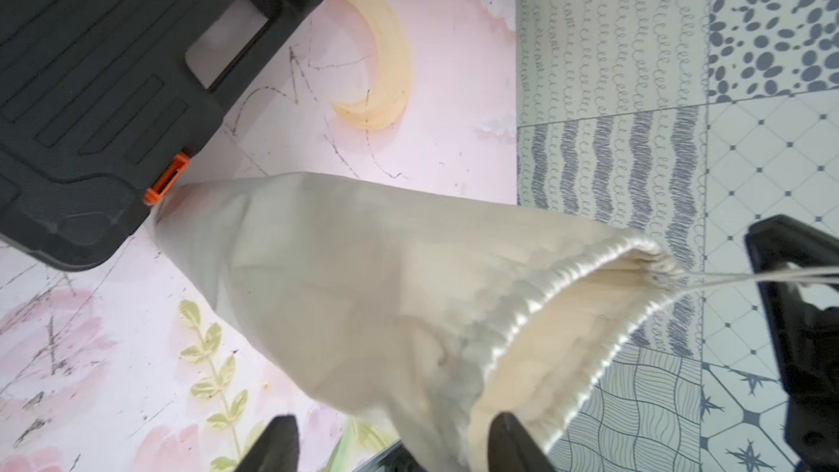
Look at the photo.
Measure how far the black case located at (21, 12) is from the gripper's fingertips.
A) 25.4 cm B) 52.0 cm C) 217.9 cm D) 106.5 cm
A
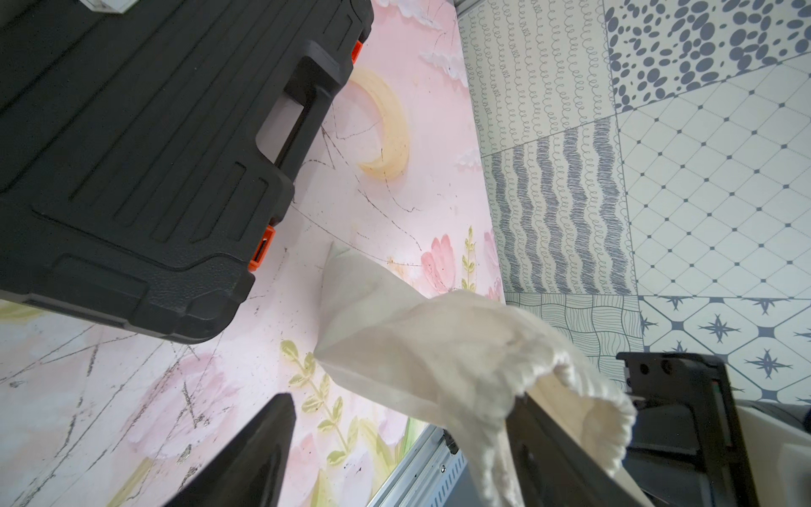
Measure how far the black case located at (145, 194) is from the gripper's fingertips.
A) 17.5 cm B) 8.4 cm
A
